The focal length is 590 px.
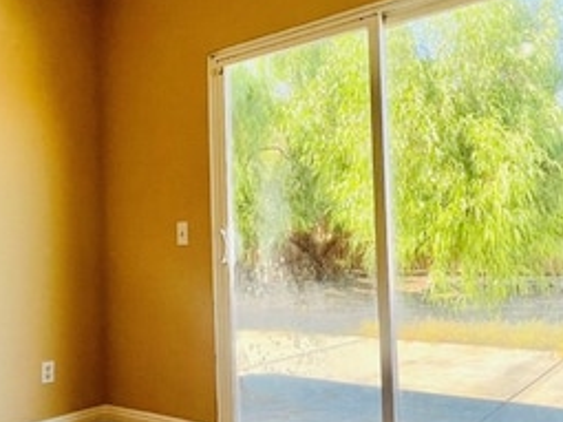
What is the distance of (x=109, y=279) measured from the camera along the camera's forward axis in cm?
352

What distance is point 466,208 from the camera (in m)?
2.32

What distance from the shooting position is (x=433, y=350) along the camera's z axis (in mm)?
2396

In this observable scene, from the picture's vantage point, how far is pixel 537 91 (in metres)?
2.18

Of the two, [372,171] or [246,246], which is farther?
[246,246]

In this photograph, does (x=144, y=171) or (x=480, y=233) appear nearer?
(x=480, y=233)

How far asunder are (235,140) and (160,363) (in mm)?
1293

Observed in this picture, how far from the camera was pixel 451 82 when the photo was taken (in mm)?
2390

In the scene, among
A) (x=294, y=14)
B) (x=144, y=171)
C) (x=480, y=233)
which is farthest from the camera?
(x=144, y=171)

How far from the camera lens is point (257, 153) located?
9.78ft

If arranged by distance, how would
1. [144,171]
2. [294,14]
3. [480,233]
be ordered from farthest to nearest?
[144,171] → [294,14] → [480,233]

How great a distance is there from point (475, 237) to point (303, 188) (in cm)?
86

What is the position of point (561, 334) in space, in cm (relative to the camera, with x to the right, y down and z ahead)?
(102, 45, 211)

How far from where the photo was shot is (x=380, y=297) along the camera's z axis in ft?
8.17

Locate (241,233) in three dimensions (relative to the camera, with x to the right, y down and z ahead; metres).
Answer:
(-0.20, 0.12, 3.03)

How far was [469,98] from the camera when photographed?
2342mm

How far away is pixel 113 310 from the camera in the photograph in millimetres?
3484

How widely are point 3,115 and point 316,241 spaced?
1.78 meters

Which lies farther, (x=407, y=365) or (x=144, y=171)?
(x=144, y=171)

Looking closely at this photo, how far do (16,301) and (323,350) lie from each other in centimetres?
165

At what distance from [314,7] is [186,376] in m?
1.97

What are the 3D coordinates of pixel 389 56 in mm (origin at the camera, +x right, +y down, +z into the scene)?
(472, -667, 2553)

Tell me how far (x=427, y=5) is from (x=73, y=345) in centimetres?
258
